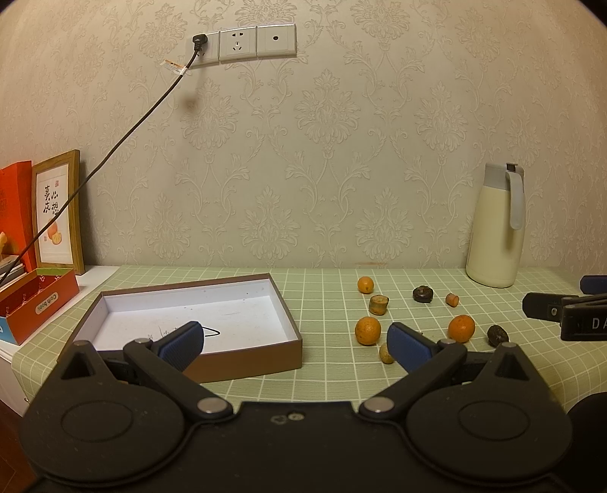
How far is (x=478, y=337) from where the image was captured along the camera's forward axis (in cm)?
36.7

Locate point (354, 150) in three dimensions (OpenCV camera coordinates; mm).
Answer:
(123, -231, 575)

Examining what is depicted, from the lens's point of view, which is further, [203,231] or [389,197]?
[203,231]

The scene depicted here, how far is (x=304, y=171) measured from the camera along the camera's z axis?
597 mm

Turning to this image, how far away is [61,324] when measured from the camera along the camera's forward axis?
385mm

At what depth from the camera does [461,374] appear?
0.083 meters

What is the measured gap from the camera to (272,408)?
6.0cm

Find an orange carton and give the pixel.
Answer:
(38, 300)

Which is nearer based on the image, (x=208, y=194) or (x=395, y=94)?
(x=395, y=94)

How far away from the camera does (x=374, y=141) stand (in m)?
0.565

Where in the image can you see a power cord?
(114, 148)

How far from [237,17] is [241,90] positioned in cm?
20.2

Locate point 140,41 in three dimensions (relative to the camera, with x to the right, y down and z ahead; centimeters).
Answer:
(-40.8, -55.8, 48.1)

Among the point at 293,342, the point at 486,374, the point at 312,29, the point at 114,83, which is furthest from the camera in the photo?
the point at 114,83

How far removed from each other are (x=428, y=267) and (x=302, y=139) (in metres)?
0.429

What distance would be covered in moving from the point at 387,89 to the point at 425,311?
0.469 metres

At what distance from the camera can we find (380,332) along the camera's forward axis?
0.406 metres

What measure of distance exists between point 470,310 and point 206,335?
45.8 cm

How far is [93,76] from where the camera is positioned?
1.665ft
